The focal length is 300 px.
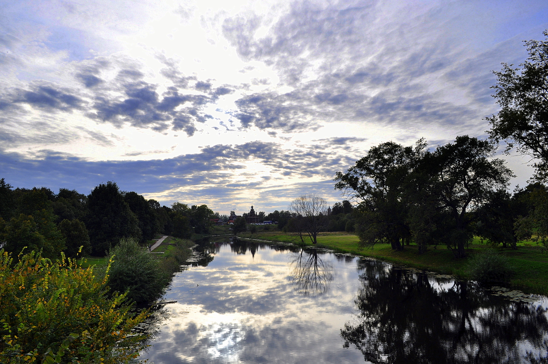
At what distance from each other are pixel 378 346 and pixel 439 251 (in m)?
27.6

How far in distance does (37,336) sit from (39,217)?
30512 mm

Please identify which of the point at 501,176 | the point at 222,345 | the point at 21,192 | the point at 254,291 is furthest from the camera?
the point at 21,192

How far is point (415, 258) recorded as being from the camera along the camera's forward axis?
36469mm

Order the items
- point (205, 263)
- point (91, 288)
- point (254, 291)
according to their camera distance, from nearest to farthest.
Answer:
point (91, 288) < point (254, 291) < point (205, 263)

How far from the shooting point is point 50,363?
3547 mm

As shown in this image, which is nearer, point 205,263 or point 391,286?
point 391,286

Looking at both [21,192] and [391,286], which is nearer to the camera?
[391,286]

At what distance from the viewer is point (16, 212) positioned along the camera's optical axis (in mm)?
33188

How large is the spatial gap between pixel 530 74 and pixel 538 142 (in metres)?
4.93

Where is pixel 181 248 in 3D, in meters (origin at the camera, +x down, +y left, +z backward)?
(12.61, 17.69, -57.50)

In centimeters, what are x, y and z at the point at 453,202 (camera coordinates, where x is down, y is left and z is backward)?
(213, -1887, -3170)

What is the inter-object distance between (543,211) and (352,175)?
27.7 metres

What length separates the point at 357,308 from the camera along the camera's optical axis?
1869cm

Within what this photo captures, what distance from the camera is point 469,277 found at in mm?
25359

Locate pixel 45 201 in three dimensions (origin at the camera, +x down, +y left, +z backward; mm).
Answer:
(2143, 24635, -32531)

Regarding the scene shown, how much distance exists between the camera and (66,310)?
7.08 meters

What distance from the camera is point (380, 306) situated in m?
19.0

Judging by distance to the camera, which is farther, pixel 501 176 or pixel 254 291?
pixel 501 176

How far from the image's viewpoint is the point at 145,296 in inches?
795

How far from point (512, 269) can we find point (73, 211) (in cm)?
7161

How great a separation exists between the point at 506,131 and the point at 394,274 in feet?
51.3

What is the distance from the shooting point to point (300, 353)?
40.9 feet
